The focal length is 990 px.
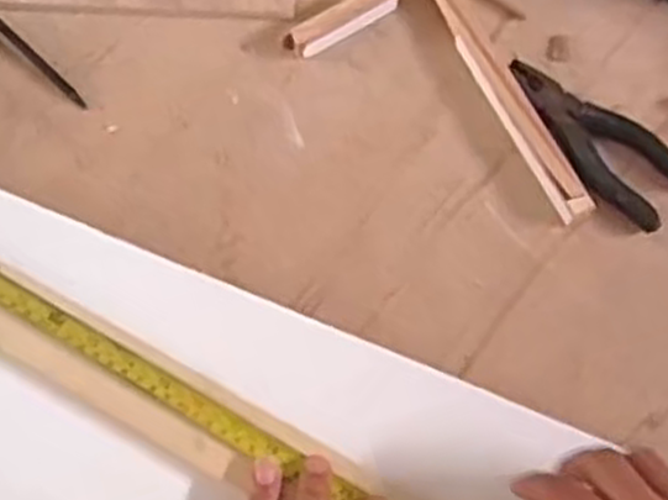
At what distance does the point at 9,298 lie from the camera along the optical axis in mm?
609

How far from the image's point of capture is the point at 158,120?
0.697 metres

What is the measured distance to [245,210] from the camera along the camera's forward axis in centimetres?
67.4

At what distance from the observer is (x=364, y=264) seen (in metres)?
0.663

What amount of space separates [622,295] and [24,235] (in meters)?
0.393

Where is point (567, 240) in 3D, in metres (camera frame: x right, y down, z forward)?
(0.158, -0.007, 0.674)

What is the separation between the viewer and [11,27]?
2.293 feet

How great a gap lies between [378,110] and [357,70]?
0.111 ft

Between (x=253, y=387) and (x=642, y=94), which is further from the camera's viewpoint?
(x=642, y=94)

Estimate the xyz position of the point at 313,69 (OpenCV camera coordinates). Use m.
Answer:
(-0.015, -0.128, 0.701)

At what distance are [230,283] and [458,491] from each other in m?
0.195

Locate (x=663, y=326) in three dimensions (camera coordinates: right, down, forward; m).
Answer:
(0.218, 0.050, 0.662)

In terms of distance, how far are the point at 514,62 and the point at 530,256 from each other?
0.141 m

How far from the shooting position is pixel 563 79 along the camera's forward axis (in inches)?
28.17

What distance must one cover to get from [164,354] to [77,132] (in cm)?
18.5

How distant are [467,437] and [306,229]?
17.3cm

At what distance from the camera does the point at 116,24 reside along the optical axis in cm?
70.8

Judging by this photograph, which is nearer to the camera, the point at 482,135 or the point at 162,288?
the point at 162,288

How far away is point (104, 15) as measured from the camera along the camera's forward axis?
0.708 meters

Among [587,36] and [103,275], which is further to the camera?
[587,36]

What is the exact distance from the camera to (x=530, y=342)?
2.154 feet
